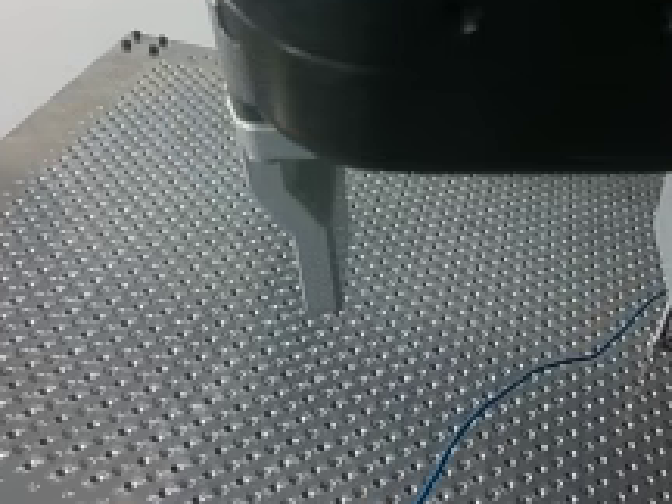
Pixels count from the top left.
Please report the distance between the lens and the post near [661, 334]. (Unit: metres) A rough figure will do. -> 0.72 metres
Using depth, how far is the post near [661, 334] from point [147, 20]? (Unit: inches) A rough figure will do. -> 46 inches
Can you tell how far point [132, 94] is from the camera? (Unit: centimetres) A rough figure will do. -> 99 centimetres
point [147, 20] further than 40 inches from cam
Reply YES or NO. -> YES
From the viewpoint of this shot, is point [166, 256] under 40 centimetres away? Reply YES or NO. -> NO
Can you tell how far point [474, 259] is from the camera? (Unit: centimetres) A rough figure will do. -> 80 centimetres
